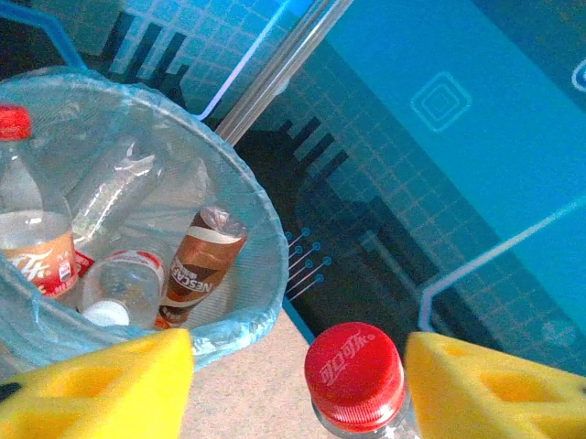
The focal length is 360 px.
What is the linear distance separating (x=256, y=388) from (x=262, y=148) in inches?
18.12

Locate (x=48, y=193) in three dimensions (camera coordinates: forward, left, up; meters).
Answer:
(0.248, 0.172, 0.018)

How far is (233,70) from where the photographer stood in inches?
25.13

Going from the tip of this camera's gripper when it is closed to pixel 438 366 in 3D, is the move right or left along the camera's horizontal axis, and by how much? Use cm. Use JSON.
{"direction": "right", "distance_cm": 2.9}

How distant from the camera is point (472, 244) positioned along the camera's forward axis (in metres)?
0.587

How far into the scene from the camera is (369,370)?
0.105 meters

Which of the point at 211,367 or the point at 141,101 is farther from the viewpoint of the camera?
the point at 211,367

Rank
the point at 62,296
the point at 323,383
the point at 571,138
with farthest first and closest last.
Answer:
the point at 571,138, the point at 62,296, the point at 323,383

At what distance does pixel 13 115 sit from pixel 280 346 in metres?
0.567

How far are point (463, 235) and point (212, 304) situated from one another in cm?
42.8

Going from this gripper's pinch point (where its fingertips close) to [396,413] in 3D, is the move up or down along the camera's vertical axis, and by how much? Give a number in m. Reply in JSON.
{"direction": "down", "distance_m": 0.026}

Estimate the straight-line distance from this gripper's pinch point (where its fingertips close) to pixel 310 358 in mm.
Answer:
23

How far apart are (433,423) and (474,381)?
19 mm

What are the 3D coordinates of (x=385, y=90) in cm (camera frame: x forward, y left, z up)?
(61.4, -15.9, 22.3)

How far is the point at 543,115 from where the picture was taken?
1.673 feet

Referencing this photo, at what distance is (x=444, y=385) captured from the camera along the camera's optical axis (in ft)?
0.230

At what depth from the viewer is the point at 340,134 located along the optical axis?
2.190 feet

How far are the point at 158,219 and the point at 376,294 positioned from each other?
44.3 centimetres

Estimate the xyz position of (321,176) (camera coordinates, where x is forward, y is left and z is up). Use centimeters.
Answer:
(70.0, -5.7, 8.2)

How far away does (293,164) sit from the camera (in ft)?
2.382

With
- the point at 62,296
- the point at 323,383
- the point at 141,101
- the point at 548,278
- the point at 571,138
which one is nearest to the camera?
the point at 323,383

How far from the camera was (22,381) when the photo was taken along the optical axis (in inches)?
2.51

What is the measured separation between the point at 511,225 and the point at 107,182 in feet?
1.853

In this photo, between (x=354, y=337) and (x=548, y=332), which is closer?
(x=354, y=337)

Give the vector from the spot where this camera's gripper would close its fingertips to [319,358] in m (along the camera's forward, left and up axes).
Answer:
(0.020, -0.007, -0.010)

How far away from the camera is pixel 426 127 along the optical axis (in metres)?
0.592
